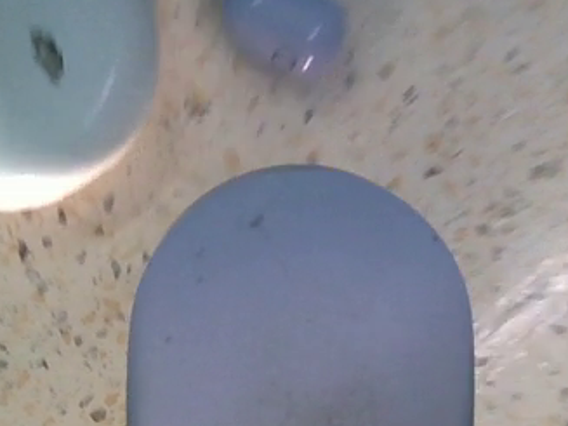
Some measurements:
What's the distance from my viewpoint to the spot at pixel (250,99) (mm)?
121
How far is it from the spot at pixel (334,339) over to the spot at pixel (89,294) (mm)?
61
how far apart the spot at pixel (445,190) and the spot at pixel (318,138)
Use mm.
25
